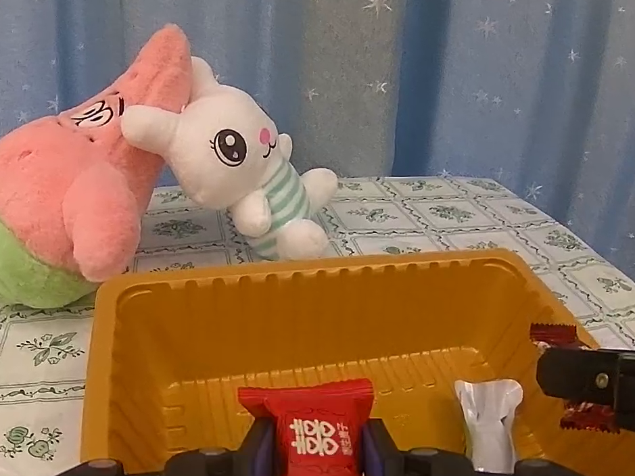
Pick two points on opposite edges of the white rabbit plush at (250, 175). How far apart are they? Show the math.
Actual span ≈ 15.7 cm
Edge pixels: (180, 111), (327, 245)
Span in pixels = √((327 − 180)² + (245 − 111)²) = 199 px
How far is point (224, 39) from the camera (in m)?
0.60
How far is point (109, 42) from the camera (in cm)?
60.6
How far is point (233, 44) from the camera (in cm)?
60.6
